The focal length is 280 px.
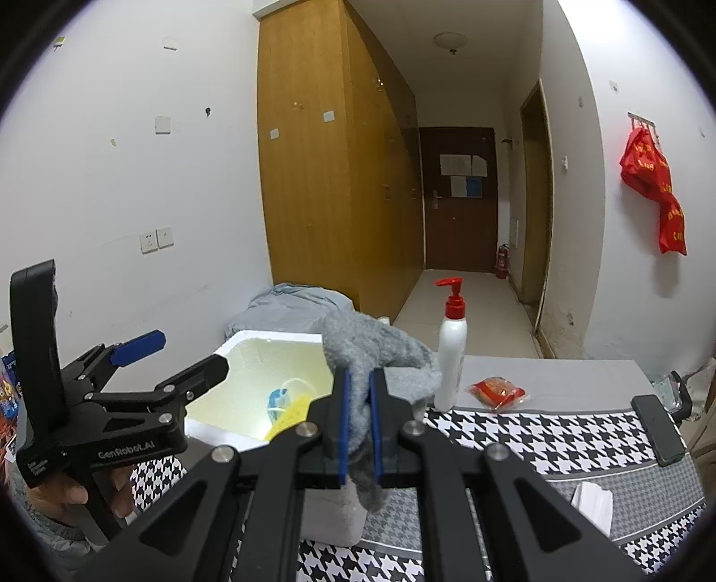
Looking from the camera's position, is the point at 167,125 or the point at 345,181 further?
the point at 345,181

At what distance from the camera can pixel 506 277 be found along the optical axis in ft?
10.668

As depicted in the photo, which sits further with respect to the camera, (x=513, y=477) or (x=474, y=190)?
(x=474, y=190)

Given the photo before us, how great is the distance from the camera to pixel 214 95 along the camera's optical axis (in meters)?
0.982

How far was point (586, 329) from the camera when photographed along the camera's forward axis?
1.026 metres

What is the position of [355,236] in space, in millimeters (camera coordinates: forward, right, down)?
(1453, -17, -368)

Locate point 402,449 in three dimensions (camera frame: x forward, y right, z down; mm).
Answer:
(73, 13, 43)

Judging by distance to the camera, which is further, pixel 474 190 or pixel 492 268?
pixel 492 268

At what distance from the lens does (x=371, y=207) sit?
5.400ft

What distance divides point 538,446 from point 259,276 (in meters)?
1.612

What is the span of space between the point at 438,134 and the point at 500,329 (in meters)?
2.710

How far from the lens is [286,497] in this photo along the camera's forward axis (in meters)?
0.050

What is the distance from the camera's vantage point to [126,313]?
80.7cm

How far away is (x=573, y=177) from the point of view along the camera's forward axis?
1.083 metres

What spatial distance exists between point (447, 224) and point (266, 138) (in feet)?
9.213

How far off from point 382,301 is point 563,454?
5.814 ft

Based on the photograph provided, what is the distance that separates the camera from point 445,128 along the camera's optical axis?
3.025 meters
